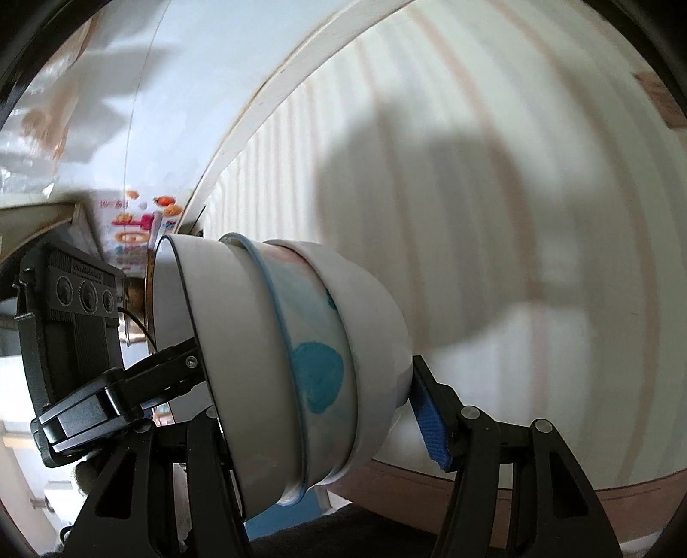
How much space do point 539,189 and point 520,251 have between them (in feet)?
0.137

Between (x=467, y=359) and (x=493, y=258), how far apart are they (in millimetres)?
68

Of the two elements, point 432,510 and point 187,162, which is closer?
point 432,510

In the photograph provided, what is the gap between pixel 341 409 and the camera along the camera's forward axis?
2.82 inches

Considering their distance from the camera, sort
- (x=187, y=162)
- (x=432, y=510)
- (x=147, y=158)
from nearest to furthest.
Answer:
(x=432, y=510)
(x=147, y=158)
(x=187, y=162)

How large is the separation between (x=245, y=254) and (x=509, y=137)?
0.567ft

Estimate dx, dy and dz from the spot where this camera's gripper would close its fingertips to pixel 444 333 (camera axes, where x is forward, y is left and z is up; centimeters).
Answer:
(4.4, -6.9, 0.8)

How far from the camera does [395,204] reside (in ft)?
0.654

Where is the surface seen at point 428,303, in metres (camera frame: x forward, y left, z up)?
(0.183, -0.060, -0.008)

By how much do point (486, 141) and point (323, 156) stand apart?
17.2 centimetres

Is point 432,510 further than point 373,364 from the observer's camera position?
Yes

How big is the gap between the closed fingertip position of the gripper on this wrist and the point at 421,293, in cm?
8.7

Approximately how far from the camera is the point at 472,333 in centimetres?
15.9

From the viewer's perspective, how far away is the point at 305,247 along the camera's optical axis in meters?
0.092

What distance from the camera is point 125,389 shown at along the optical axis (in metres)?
0.064

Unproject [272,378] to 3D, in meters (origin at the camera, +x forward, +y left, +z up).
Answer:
(0.062, 0.017, -0.021)

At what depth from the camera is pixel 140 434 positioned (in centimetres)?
5.5

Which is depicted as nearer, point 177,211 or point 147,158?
point 147,158

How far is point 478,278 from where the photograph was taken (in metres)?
0.155

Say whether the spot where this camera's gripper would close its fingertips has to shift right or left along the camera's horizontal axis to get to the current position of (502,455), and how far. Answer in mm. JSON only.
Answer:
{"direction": "right", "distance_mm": 49}

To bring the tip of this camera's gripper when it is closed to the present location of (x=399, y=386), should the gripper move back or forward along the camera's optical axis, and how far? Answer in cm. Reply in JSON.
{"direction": "back", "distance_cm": 4.0}

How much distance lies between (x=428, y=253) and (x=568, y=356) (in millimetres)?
119

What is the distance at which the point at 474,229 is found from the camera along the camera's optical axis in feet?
0.509

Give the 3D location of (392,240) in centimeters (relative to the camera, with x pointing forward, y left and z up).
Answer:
(20.3, -3.9, 4.0)

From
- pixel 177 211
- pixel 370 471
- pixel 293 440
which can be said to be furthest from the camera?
pixel 177 211

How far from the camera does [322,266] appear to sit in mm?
86

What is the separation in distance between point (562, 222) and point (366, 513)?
330 millimetres
